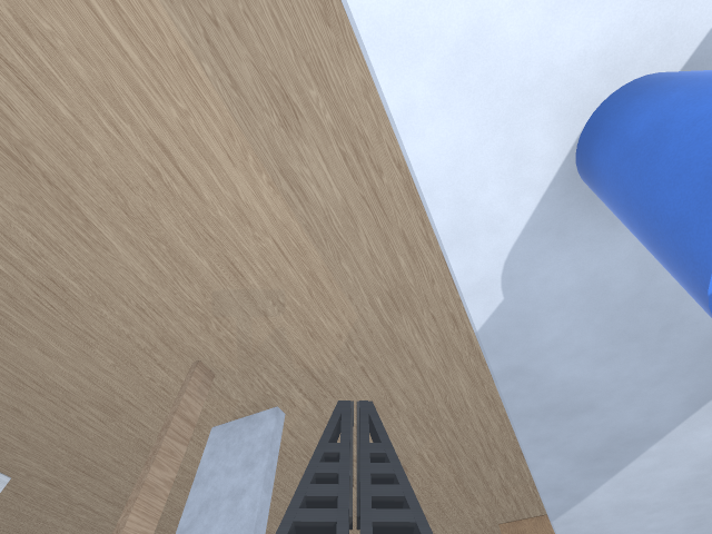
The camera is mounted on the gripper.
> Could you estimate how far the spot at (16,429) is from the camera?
5.2 ft
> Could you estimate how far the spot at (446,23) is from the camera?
0.5 ft
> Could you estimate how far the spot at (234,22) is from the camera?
2.5 ft
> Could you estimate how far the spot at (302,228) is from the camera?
3.5 ft
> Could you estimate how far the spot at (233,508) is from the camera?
4.1 ft
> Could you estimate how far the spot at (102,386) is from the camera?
4.7 ft
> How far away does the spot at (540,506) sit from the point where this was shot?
6.8 ft
